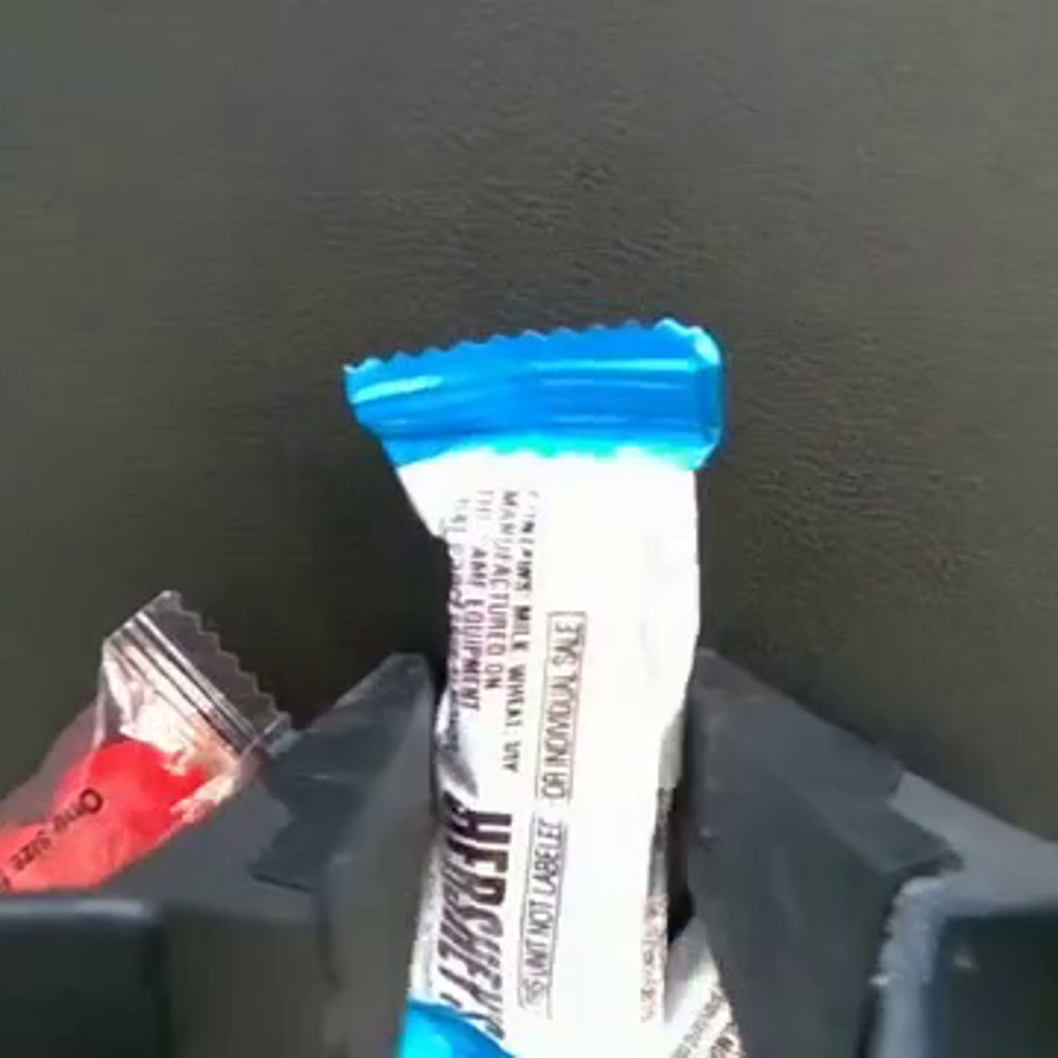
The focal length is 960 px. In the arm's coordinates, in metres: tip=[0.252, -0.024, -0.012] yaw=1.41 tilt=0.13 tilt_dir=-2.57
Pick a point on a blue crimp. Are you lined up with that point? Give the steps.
Blue crimp: at (601, 392)
Going straight down, the gripper lands at: (564, 691)
Offset right in the image ≈ 0.002 m
Offset up in the image ≈ 0.037 m
Image right, in the arm's axes = (cos(yaw), sin(yaw)) = (cos(1.41), sin(1.41)) = (0.160, 0.987)
Image up, in the arm's axes = (-sin(yaw), cos(yaw)) = (-0.987, 0.160)
Move = offset right × image right + offset up × image up = 0.002 × (0.160, 0.987) + 0.037 × (-0.987, 0.160) = (-0.036, 0.008) m
New position = tip + move = (0.252, -0.024) + (-0.036, 0.008) = (0.216, -0.016) m
Distance to move = √((-0.036)² + 0.008²) = 0.037 m
Lined up (within 0.02 m)? 0.037 ≥ 0.02, so no
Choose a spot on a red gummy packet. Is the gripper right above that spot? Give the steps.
Red gummy packet: at (174, 733)
Going straight down, the gripper lands at: (564, 691)
Offset right in the image ≈ -0.042 m
Offset up in the image ≈ -0.002 m
Image right, in the arm's axes = (cos(yaw), sin(yaw)) = (cos(1.41), sin(1.41)) = (0.160, 0.987)
Image up, in the arm's axes = (-sin(yaw), cos(yaw)) = (-0.987, 0.160)
Move = offset right × image right + offset up × image up = -0.042 × (0.160, 0.987) + (-0.002) × (-0.987, 0.160) = (-0.005, -0.042) m
New position = tip + move = (0.252, -0.024) + (-0.005, -0.042) = (0.247, -0.066) m
Distance to move = √((-0.005)² + (-0.042)²) = 0.042 m
Lined up (within 0.02 m)? 0.042 ≥ 0.02, so no
